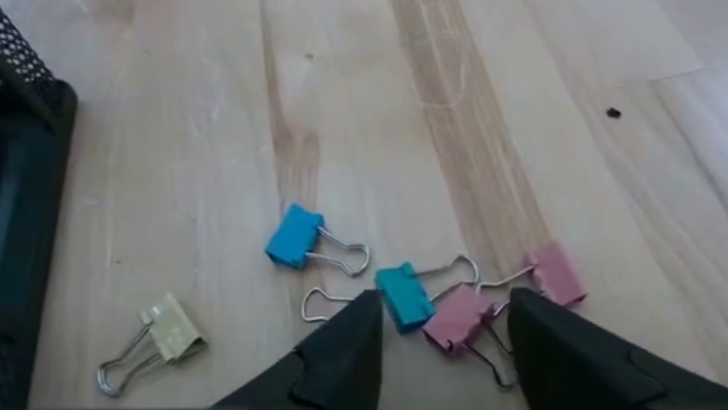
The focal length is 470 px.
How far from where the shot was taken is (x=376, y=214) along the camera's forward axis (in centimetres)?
11.0

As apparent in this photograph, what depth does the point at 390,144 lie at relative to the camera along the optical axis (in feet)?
0.391

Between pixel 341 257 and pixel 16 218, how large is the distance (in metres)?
0.079

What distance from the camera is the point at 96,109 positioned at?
0.434 ft

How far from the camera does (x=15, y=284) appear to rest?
0.108 meters

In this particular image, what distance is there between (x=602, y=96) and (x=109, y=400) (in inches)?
5.38

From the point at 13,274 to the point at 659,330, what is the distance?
0.142 metres

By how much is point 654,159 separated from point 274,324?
0.099m

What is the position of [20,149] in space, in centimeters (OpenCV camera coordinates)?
(-8.8, -1.4, 12.6)

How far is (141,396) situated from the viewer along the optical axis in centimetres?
9.5

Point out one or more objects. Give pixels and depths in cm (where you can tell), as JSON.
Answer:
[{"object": "blue clip", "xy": [295, 235], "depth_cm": 10.8}, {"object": "pale yellow clip", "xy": [166, 327]}, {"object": "pink clip", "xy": [455, 317], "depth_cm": 9.6}, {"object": "teal clip", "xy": [401, 297]}]

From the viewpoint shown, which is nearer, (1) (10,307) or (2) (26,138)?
(1) (10,307)

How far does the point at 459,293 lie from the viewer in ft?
0.323

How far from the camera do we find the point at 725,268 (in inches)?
3.78

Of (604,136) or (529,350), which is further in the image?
(604,136)

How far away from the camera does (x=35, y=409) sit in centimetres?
9.6

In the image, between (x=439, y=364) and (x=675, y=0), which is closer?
(x=439, y=364)

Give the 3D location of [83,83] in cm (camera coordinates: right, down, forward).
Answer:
(-7.8, -3.4, 13.7)
